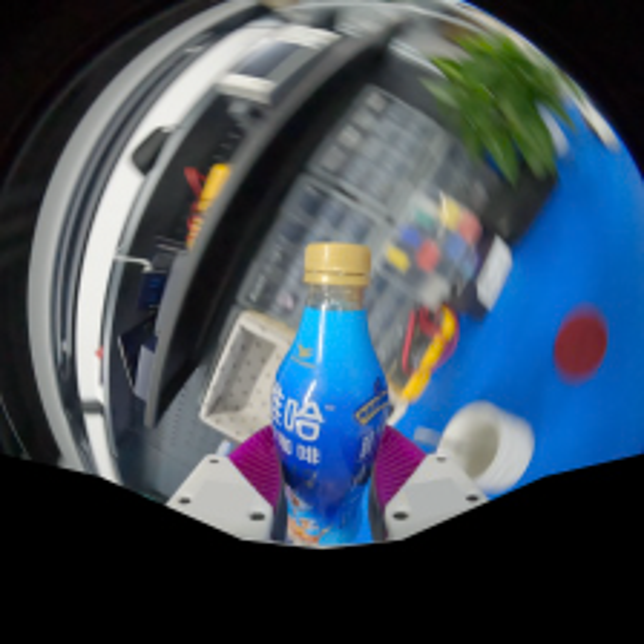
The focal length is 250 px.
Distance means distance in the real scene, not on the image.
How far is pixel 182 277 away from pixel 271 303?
19.1 cm

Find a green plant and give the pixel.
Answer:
(513, 102)

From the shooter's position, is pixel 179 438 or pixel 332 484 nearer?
pixel 332 484

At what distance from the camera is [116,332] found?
18.50 inches

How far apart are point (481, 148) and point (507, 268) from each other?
0.227 metres

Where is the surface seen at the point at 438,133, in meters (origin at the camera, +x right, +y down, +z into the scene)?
(0.247, -0.402, 0.379)

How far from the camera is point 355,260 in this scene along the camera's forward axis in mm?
92

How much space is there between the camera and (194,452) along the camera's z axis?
805 mm

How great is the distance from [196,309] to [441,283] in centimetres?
47.1

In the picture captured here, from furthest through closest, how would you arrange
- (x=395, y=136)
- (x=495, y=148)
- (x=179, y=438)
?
1. (x=179, y=438)
2. (x=395, y=136)
3. (x=495, y=148)

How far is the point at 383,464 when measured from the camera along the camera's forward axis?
0.094 meters

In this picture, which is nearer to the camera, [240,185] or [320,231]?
[240,185]

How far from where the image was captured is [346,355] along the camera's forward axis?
3.58 inches

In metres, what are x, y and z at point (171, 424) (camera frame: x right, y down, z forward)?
(-0.576, 0.390, 0.758)

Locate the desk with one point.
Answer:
[564, 251]

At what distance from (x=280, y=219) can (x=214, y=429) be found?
0.729m

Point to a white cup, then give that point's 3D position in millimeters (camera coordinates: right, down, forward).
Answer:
(481,441), at (158, 121, 191)

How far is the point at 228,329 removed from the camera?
48.2cm

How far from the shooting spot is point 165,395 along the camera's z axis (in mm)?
470

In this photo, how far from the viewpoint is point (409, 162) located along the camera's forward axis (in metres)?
0.405
